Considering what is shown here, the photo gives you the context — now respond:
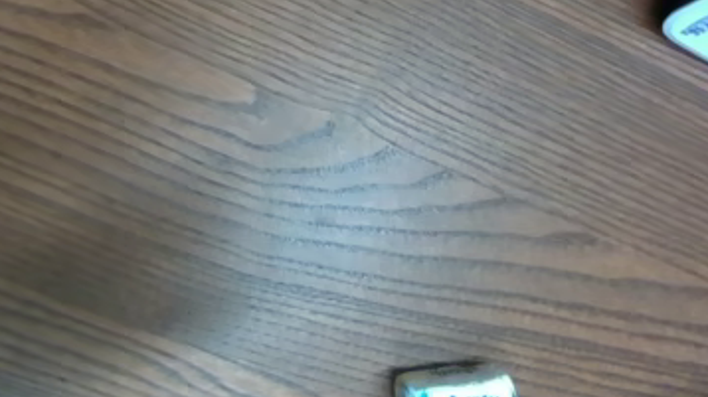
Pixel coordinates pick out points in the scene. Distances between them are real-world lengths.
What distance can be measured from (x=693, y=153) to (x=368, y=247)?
0.585 ft

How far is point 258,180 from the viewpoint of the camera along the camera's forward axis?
292 millimetres

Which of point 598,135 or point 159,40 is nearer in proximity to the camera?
point 159,40

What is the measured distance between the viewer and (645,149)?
1.147 ft

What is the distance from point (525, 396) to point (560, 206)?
97mm

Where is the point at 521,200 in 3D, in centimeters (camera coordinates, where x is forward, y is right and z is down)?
(33.1, 8.0, 0.1)

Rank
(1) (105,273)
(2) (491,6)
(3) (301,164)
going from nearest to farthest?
1. (1) (105,273)
2. (3) (301,164)
3. (2) (491,6)

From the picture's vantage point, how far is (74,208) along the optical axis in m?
0.269

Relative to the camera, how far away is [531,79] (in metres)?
0.330

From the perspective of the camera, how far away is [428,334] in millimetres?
319

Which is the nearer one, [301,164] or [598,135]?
[301,164]

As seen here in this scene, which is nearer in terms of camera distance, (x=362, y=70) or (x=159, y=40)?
(x=159, y=40)

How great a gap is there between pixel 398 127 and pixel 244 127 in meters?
0.073

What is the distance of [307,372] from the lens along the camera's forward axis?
0.302 metres

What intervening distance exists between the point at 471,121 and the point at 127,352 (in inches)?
7.68

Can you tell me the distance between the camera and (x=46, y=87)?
0.264 m

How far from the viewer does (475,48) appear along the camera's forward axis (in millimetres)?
321

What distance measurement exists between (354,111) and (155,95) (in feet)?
0.302

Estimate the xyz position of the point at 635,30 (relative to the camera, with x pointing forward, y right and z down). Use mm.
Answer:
(346, 138, -83)

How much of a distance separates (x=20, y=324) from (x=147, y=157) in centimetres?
9.3

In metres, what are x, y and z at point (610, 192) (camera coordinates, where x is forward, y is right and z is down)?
(0.345, 0.126, -0.003)

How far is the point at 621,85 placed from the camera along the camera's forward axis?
1.130ft

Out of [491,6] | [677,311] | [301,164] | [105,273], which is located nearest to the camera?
[105,273]
